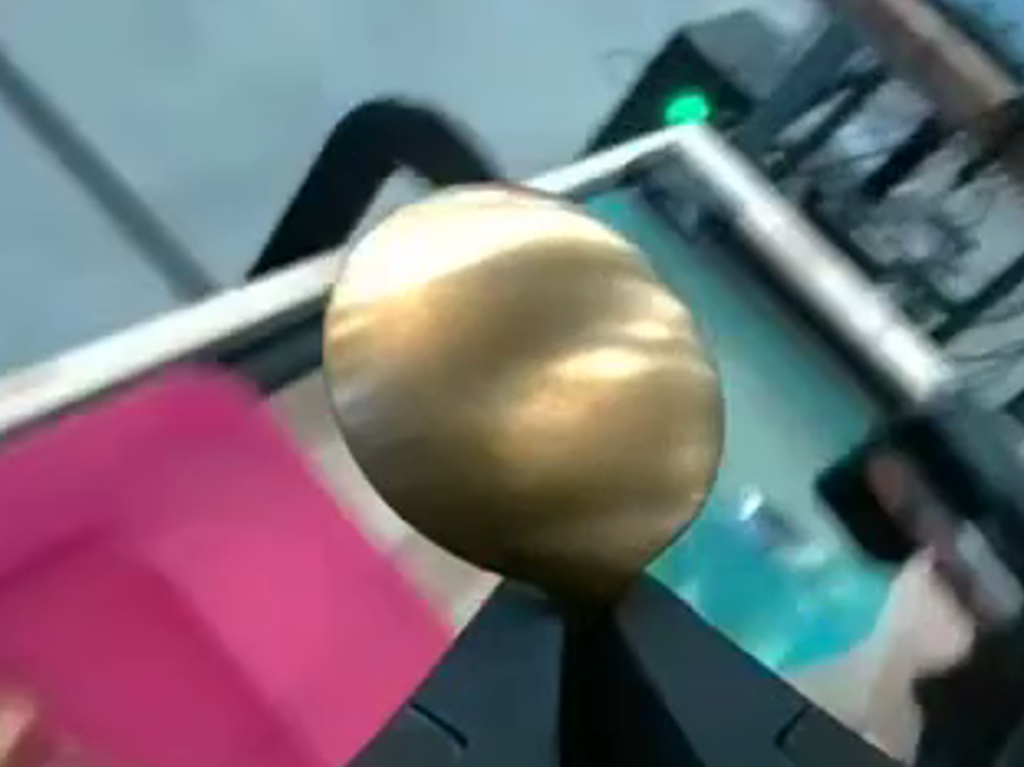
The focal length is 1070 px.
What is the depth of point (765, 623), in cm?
36.6
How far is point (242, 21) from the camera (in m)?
2.09
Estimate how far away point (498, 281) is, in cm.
9.3
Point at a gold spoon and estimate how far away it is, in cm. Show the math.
Pixel: (521, 367)
Endpoints: (408, 518), (633, 251)
Size in the image = sqrt((633 - 408)^2 + (518 - 251)^2) = 349 px
Actual size ≈ 3.1 cm
Distance = focal length * actual size / size in the image = 1070 * 3.1 / 349 = 9.5 cm
